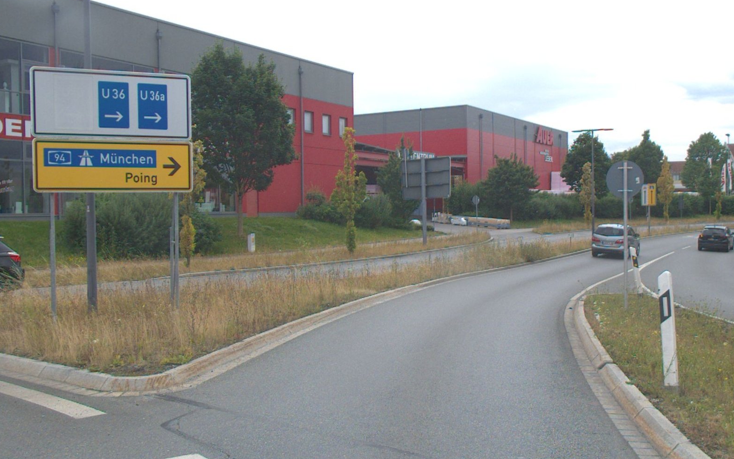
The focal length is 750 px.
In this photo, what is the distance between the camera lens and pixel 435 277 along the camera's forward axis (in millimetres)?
23370

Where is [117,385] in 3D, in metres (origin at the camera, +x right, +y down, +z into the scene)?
(-2.39, 1.42, 7.28)

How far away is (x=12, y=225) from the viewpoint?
109 feet

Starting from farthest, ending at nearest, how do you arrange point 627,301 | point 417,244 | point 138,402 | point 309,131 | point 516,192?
point 516,192 → point 309,131 → point 417,244 → point 627,301 → point 138,402

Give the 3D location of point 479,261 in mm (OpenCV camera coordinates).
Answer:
(4310, 1156, 28742)

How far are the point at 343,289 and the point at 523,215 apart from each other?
6041 cm

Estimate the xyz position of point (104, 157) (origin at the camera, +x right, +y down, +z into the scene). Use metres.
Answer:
(-3.62, -0.94, 10.45)

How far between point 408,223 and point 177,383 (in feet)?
164

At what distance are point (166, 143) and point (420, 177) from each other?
3557 cm

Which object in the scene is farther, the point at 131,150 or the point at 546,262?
the point at 546,262

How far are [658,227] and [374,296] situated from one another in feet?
168

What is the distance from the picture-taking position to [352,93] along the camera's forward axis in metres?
60.2

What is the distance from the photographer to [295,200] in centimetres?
5399

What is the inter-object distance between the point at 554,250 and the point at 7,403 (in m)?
31.9

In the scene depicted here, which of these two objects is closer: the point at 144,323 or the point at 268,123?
the point at 144,323

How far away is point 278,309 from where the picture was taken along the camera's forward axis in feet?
41.5

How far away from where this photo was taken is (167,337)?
9.73 meters

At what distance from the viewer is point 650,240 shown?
5074cm

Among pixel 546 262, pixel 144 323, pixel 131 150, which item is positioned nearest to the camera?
pixel 144 323

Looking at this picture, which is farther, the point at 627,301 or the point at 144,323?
the point at 627,301

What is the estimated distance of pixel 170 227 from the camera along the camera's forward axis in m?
32.1

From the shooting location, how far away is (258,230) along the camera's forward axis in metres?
44.1

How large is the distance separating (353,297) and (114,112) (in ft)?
23.7
